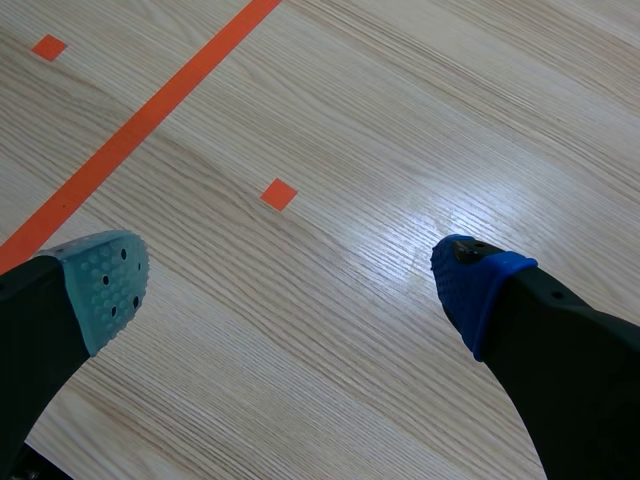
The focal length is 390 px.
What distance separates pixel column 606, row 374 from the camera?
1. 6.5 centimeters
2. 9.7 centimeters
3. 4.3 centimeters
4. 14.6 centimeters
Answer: 1
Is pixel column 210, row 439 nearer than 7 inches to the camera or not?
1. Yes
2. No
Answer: 2
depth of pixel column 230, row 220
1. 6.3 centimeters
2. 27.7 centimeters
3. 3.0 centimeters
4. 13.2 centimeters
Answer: 2
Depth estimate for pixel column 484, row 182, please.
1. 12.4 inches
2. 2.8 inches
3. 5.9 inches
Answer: 1
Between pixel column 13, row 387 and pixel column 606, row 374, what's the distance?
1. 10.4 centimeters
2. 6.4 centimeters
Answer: 1
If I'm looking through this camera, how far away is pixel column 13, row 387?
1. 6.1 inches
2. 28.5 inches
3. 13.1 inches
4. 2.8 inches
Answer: 4
